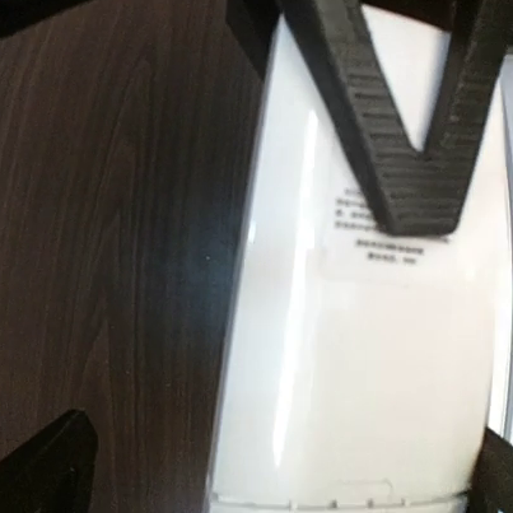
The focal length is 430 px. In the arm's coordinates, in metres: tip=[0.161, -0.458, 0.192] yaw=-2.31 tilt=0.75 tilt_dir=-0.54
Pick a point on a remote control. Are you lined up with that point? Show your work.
Remote control: at (355, 373)
Where the gripper would land if lowered vertically: (268, 442)
Gap right in the image ≈ 0.020 m
Gap up in the image ≈ 0.018 m
Image right, in the arm's axes = (cos(yaw), sin(yaw)) = (cos(-2.31), sin(-2.31)) = (-0.674, -0.739)
Image up, in the arm's axes = (-sin(yaw), cos(yaw)) = (0.739, -0.674)
Move = gap right × image right + gap up × image up = 0.020 × (-0.674, -0.739) + 0.018 × (0.739, -0.674) = (0.000, -0.027) m
Target = tip + move = (0.161, -0.458) + (0.000, -0.027) = (0.161, -0.485) m
Length of the move = √(0.000² + (-0.027)²) = 0.027 m
Lined up (within 0.02 m)? 0.027 ≥ 0.02, so no
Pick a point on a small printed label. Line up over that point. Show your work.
Small printed label: at (382, 236)
Where the gripper would land if lowered vertically: (268, 442)
Gap right in the image ≈ 0.026 m
Gap up in the image ≈ 0.043 m
Image right, in the arm's axes = (cos(yaw), sin(yaw)) = (cos(-2.31), sin(-2.31)) = (-0.674, -0.739)
Image up, in the arm's axes = (-sin(yaw), cos(yaw)) = (0.739, -0.674)
Move = gap right × image right + gap up × image up = 0.026 × (-0.674, -0.739) + 0.043 × (0.739, -0.674) = (0.014, -0.048) m
Target = tip + move = (0.161, -0.458) + (0.014, -0.048) = (0.175, -0.506) m
Length of the move = √(0.014² + (-0.048)²) = 0.050 m
Already lined up (within 0.02 m)? 0.050 ≥ 0.02, so no
